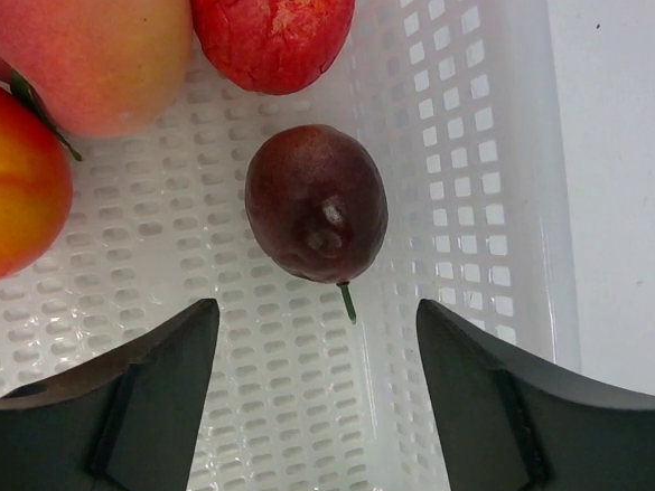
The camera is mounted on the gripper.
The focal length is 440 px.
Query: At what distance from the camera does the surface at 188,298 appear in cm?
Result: 20
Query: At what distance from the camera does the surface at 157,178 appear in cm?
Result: 20
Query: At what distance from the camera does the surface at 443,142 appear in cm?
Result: 16
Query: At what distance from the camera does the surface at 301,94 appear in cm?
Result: 21
